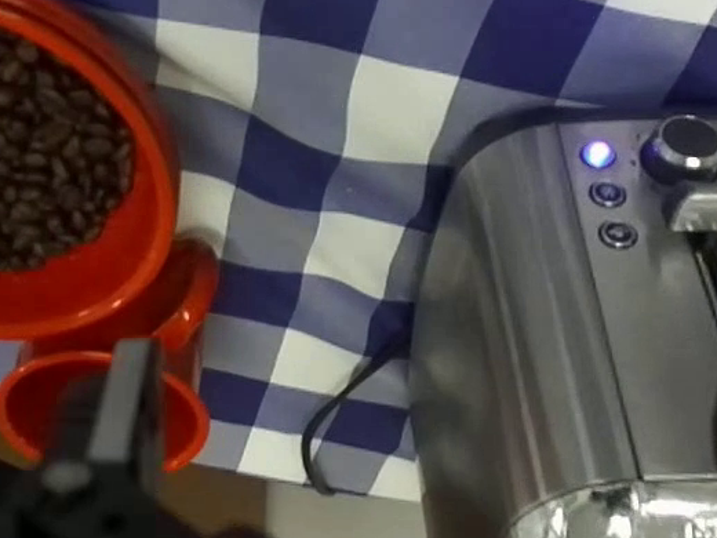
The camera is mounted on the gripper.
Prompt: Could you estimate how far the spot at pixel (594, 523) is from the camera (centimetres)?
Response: 32 centimetres

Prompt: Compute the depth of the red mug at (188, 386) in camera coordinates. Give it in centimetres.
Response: 44 centimetres

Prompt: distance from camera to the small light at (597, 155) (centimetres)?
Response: 38 centimetres

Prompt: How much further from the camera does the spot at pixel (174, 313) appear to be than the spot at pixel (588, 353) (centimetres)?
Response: 10 centimetres

